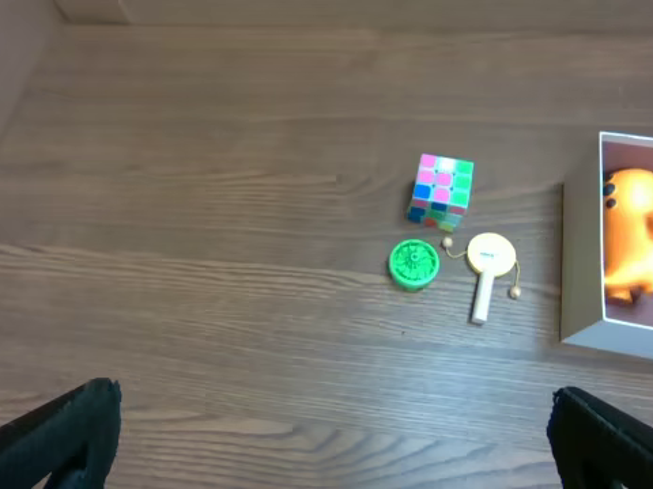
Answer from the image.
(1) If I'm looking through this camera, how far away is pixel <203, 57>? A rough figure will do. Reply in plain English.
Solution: I'd estimate 64 centimetres.
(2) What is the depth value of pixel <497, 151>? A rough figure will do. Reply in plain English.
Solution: Roughly 53 centimetres from the viewpoint.
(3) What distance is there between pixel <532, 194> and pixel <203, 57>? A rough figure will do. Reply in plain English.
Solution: I'd say 48 centimetres.
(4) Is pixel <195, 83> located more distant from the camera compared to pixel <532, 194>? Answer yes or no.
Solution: Yes.
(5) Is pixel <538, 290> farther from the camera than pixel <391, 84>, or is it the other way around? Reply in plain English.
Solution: Pixel <391, 84> sits farther back.
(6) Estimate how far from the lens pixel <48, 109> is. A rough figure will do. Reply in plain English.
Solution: Roughly 63 centimetres from the viewpoint.
